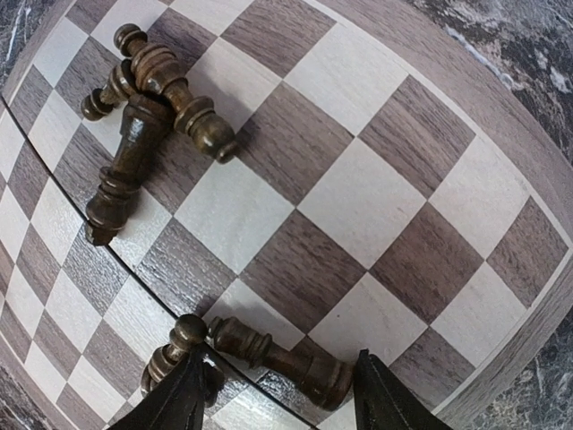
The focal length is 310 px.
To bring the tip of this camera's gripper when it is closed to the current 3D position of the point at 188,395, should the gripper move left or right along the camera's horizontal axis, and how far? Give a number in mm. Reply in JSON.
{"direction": "left", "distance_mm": 27}

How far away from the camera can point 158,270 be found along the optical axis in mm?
105

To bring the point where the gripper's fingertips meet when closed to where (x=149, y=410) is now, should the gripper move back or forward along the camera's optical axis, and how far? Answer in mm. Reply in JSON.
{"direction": "back", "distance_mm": 33}

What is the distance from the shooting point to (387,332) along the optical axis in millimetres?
94

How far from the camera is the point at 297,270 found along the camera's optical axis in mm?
97

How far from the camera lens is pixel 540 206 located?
8.3cm

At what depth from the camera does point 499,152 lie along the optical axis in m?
0.09

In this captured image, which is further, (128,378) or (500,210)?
(128,378)

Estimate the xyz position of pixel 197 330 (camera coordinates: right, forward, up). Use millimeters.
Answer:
(-27, 94, -38)

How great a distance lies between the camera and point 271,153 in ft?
0.32

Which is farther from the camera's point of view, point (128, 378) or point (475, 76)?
point (128, 378)

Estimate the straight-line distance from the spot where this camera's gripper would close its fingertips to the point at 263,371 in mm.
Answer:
10

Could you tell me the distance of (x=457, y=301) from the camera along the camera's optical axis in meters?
0.09

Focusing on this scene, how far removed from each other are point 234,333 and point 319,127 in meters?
0.07

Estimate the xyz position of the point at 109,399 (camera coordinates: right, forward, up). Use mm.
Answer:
(-82, 115, -89)

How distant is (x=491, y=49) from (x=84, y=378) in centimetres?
25.1

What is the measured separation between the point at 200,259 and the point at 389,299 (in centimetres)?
6.5

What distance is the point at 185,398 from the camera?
0.252ft

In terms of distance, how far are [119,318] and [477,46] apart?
0.20m

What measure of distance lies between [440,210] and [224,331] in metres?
0.08

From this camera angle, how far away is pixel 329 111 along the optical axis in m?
0.09

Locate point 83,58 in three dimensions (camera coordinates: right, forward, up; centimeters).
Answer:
(-8.8, 10.7, 7.1)

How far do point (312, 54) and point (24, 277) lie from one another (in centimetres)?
16.9

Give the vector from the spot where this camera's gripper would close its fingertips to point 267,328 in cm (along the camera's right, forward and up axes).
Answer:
(-0.4, 0.6, 1.4)
